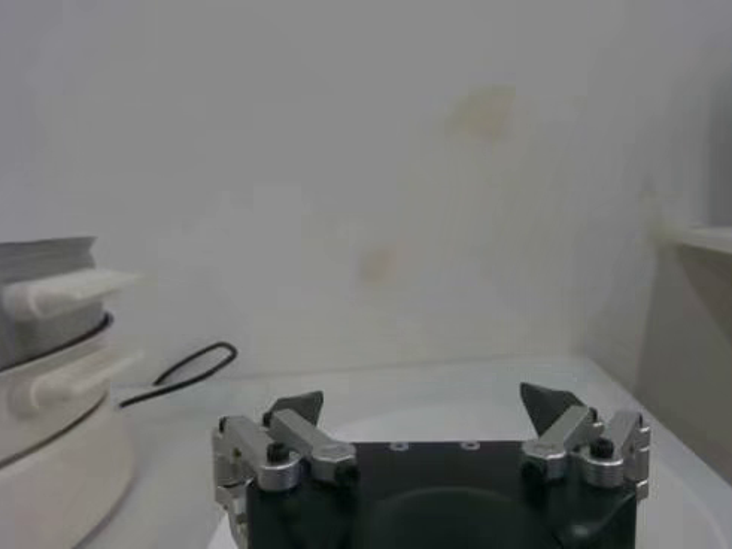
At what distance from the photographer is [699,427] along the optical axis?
66.5 centimetres

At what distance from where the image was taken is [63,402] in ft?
1.065

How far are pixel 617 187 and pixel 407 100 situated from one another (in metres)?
0.297

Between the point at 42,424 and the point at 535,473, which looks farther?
the point at 42,424

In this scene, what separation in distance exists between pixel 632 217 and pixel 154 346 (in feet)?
2.198

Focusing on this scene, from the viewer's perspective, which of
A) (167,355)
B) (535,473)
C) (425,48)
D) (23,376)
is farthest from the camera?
(167,355)

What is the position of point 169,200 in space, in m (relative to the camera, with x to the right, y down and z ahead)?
(-0.255, -0.096, 0.661)

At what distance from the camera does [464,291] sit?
65.3 centimetres

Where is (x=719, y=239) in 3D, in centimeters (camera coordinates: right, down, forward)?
(40.5, -4.0, 53.2)

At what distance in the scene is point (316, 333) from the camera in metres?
0.672

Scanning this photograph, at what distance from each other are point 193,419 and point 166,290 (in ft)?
0.629

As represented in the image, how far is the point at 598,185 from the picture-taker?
625 mm

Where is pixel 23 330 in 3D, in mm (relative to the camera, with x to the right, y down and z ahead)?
(-220, 36, 329)

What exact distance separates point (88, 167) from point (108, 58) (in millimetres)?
138

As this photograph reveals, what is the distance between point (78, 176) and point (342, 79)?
1.204ft

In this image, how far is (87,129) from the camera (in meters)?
0.654

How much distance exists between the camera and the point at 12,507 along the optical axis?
327 millimetres

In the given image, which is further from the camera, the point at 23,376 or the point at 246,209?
the point at 246,209

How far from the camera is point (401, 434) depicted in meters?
0.447

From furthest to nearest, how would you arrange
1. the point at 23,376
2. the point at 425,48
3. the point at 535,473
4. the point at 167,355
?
the point at 167,355 → the point at 425,48 → the point at 23,376 → the point at 535,473

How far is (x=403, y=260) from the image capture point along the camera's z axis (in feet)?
2.137

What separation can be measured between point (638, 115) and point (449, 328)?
0.370 metres

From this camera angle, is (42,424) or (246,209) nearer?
(42,424)
